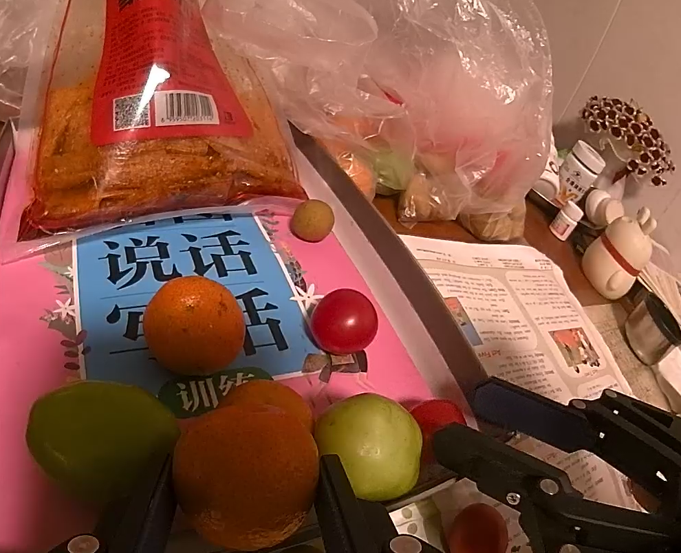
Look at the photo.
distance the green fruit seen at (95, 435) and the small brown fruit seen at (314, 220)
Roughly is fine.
18cm
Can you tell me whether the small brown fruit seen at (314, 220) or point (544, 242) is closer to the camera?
the small brown fruit seen at (314, 220)
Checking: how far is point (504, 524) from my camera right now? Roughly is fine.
16cm
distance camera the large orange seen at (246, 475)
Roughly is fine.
9cm
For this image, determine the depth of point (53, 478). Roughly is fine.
10cm
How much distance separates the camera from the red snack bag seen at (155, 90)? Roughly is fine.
20cm
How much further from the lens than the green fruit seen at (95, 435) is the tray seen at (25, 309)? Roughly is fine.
6cm
